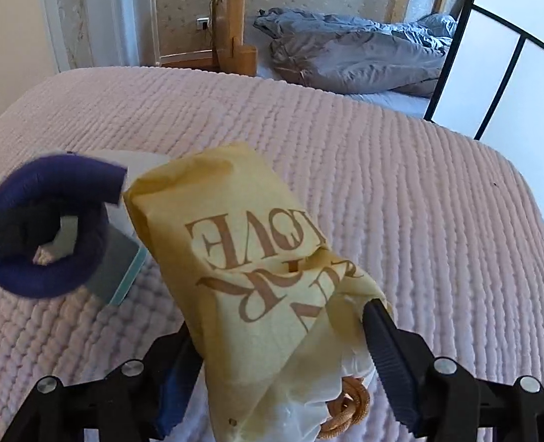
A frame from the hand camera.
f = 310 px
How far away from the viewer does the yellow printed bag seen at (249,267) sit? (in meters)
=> 0.092
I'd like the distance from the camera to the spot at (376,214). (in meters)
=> 0.211
